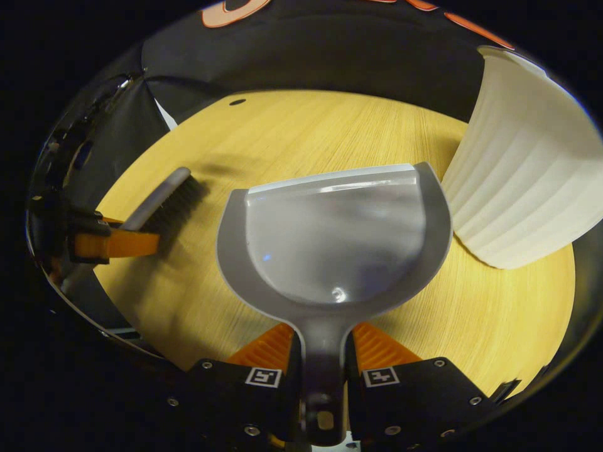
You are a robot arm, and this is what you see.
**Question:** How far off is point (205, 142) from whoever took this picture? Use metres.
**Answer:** 0.326

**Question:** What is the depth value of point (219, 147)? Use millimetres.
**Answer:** 306

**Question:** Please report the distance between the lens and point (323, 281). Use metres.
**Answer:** 0.155

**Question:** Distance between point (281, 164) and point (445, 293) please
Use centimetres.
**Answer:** 26.2

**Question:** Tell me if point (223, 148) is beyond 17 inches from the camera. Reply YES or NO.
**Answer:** NO

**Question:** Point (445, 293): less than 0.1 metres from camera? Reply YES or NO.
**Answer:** NO

